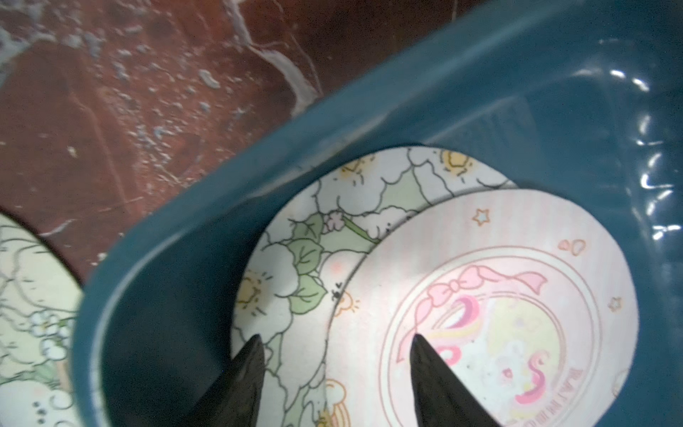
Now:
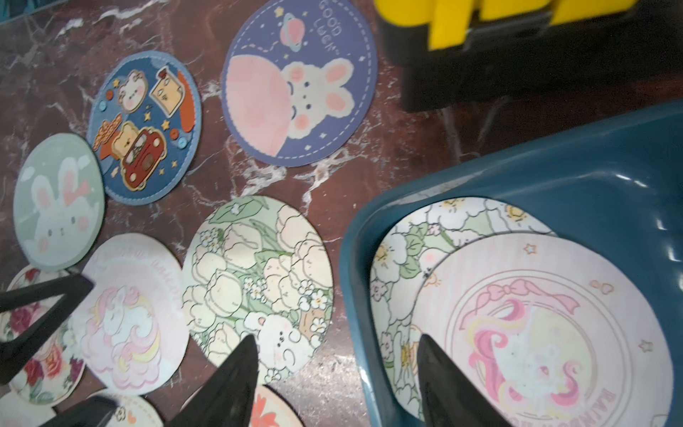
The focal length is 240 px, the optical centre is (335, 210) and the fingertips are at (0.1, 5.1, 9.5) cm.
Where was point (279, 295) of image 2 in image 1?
[2, 351]
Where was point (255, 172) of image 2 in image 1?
out of view
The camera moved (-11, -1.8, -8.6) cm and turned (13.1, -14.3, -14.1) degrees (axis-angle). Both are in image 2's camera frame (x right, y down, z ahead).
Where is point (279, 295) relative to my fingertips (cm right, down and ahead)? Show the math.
Match in image 1: (2, 351)
Lens distortion: small
Corrected for the turn = (2, 351) rotated by (-13.1, 14.3, 14.1) degrees = (87, 312)
Disparity in x = 87 - 279 = -192 px
Pixels from centre = 87 - 335 = -248 px
Depth = (focal length * move right - pixels from centre * move ahead) / disparity = (240 * (-11) - (-248) * (-8.6)) / (-192) = (-2640 - 2132.8) / (-192) = -4772.8 / (-192) = 24.9 cm
Right of the camera ≈ -5.8 cm
Down from the camera ≈ 8.3 cm
Offset = (right, down, depth) - fingertips = (-5.8, 8.3, 24.9) - (0.1, 5.1, 9.5) = (-5.9, 3.2, 15.4) cm
Would the fingertips close on that exact spot? no
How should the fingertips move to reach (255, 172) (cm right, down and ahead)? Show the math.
Match in image 1: out of view, so can't triangulate
Estimated depth ≈ 26.5 cm
Right of the camera ≈ -8.8 cm
Down from the camera ≈ -3.9 cm
Offset = (right, down, depth) - fingertips = (-8.8, -3.9, 26.5) - (0.1, 5.1, 9.5) = (-8.9, -9.0, 17.0) cm
Would the fingertips close on that exact spot? no
